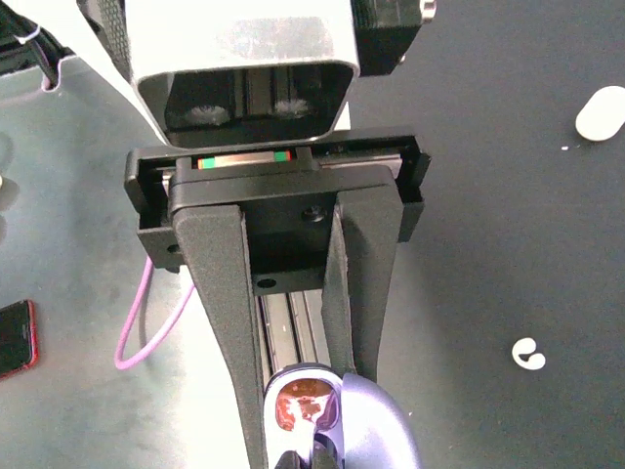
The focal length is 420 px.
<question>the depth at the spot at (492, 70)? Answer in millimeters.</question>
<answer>512 mm</answer>
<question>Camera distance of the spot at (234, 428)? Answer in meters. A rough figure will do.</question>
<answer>0.40 m</answer>
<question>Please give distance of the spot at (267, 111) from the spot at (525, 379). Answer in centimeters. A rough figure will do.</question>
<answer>39 cm</answer>
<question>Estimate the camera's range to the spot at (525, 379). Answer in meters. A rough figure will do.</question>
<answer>0.39 m</answer>
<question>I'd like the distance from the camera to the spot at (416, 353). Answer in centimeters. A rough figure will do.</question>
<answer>41 cm</answer>
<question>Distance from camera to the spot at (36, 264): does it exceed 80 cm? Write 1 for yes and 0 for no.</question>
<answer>0</answer>
